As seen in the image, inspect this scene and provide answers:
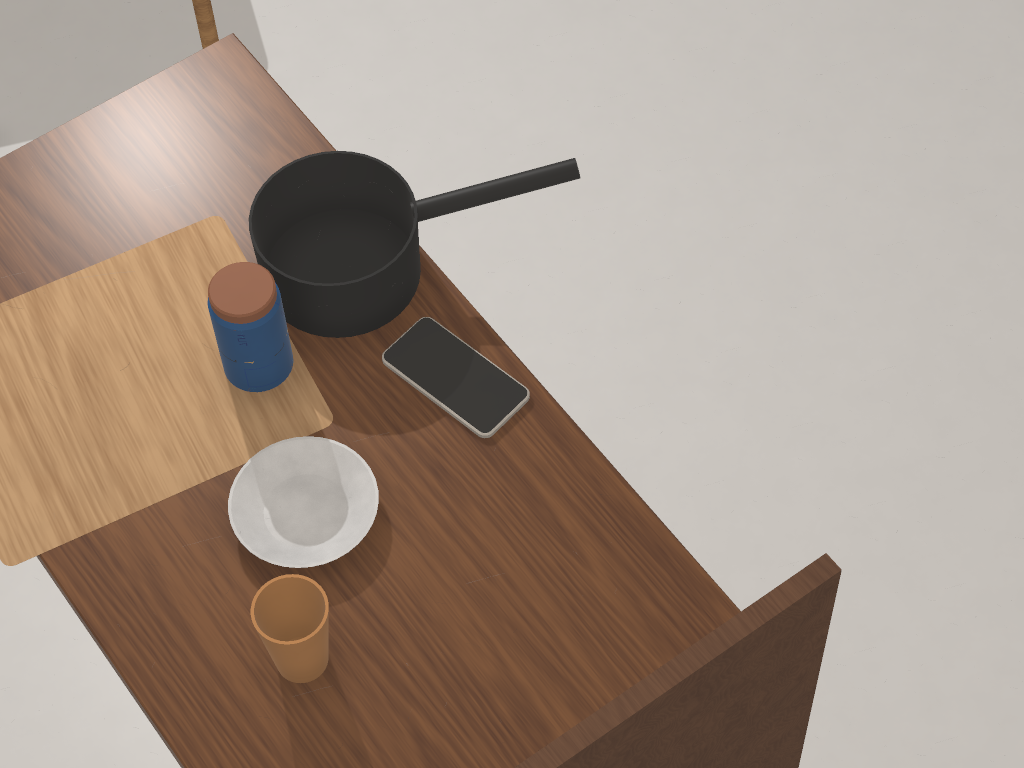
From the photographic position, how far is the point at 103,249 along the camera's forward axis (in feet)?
7.46

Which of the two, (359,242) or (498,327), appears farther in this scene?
(498,327)

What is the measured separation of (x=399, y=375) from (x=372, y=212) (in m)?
0.21

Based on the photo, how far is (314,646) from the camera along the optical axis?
1932mm

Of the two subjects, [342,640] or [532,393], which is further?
[532,393]

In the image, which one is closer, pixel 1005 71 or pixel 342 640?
pixel 342 640

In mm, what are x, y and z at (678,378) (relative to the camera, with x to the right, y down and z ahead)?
(246, -8, 3187)

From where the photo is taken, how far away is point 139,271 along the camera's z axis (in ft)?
7.40

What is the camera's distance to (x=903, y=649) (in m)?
2.94

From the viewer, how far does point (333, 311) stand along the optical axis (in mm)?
2162

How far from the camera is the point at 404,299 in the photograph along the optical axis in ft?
7.25

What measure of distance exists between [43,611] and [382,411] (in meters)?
1.04

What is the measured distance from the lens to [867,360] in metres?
3.19

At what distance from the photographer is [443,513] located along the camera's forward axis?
82.31 inches

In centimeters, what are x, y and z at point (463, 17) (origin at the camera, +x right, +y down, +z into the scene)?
(-8.0, -60.8, 358.2)

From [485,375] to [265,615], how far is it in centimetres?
36.0

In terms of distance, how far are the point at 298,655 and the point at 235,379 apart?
34.4 cm
